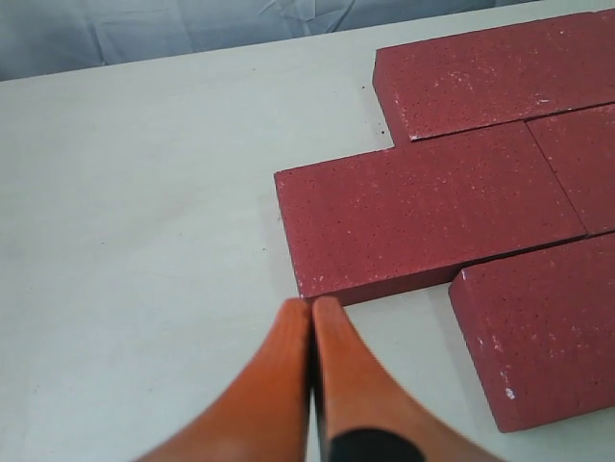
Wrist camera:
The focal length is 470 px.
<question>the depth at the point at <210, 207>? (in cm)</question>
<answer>46.2 cm</answer>
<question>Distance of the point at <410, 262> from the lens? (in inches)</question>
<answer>14.8 in</answer>
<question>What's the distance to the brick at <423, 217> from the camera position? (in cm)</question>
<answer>39.5 cm</answer>
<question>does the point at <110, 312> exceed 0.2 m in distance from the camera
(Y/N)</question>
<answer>Y</answer>
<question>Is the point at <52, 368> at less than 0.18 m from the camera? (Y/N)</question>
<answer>N</answer>
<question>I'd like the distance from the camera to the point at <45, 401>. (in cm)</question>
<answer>38.2 cm</answer>
